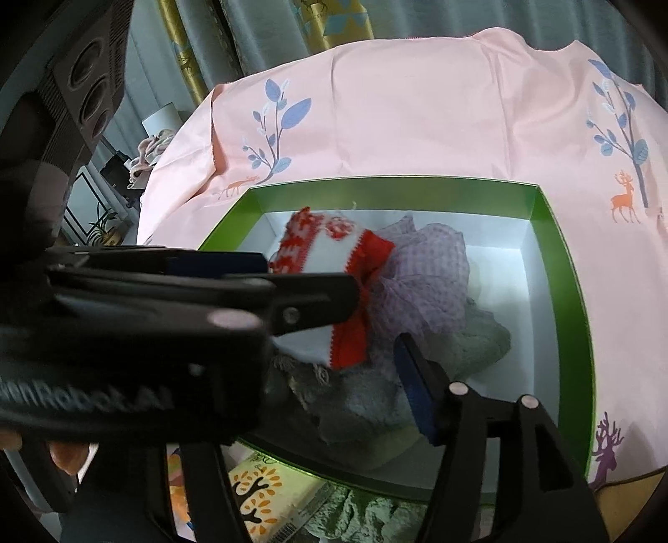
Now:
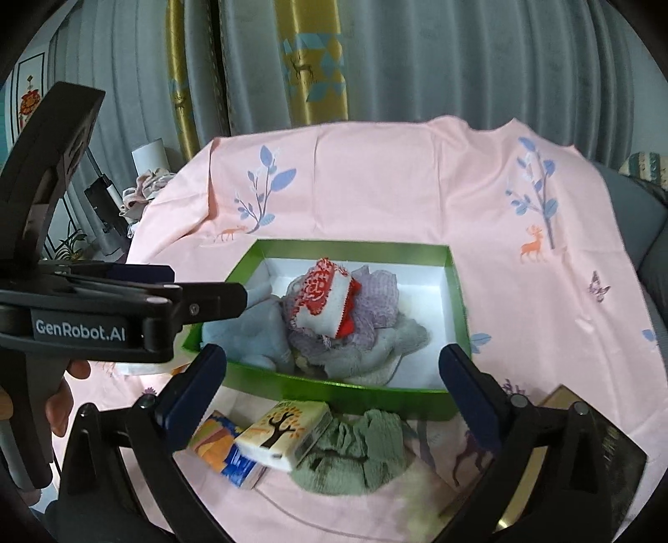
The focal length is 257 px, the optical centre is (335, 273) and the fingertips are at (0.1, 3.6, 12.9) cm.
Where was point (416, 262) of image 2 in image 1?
[489, 210]
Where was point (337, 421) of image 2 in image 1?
[346, 493]
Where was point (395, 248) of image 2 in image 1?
[456, 187]
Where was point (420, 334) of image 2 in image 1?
[498, 341]
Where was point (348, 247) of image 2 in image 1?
[384, 187]
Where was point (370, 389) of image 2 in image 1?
[399, 483]
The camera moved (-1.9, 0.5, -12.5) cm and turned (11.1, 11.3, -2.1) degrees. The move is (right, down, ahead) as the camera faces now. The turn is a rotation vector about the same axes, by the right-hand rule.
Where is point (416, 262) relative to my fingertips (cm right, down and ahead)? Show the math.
Match in image 1: (489, 210)
Lens distortion: too large to triangulate
Estimated depth ~ 32.9 cm
Right of the camera ~ 10.8 cm
Down from the camera ~ -1.5 cm
From the fingertips = (right, down, depth) - fingertips = (10.8, -1.5, 32.9) - (0.1, 3.6, 12.9) = (10.7, -5.1, 20.0) cm
Is that point where the fingertips would close? no
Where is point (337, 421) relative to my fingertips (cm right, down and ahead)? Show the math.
Match in image 1: (346, 493)
Lens distortion: too large to triangulate
Estimated depth ~ 20.4 cm
Right of the camera ~ 0.2 cm
Down from the camera ~ 13.4 cm
From the fingertips = (right, down, depth) - fingertips = (0.2, 13.4, 20.4) - (0.1, 3.6, 12.9) = (0.1, 9.8, 7.5) cm
Is that point where the fingertips would close? no
